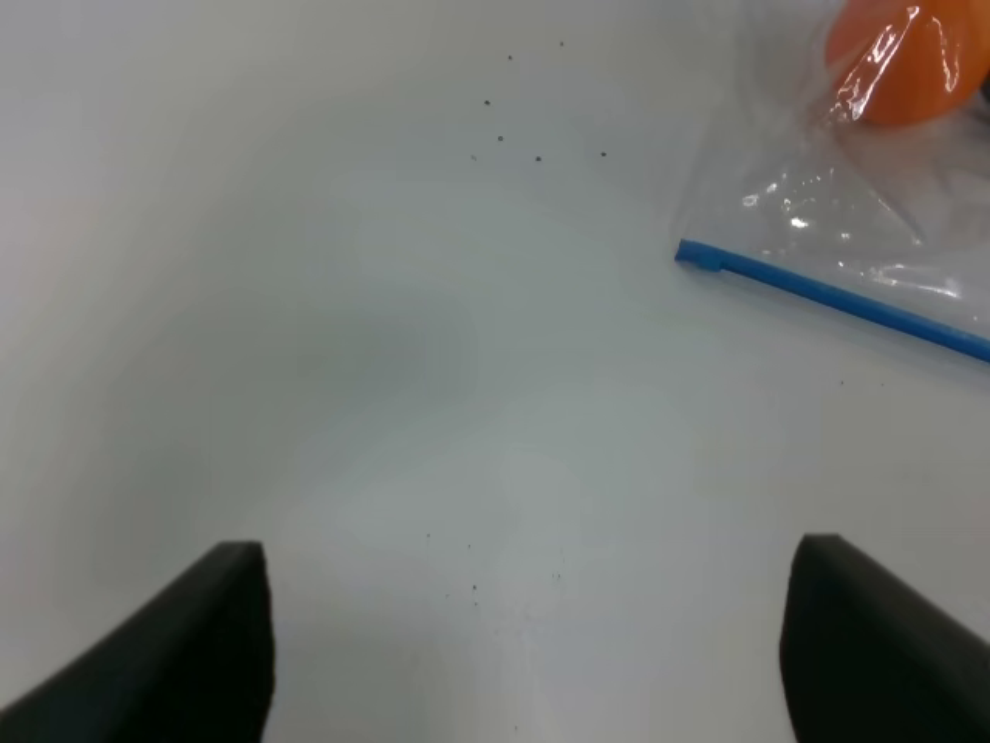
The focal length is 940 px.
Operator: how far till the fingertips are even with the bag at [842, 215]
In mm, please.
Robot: 359
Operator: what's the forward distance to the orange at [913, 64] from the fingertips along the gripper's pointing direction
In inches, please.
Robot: 15.6
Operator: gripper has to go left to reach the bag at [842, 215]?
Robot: No.
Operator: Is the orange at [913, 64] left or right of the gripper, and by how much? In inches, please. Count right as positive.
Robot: 8.1
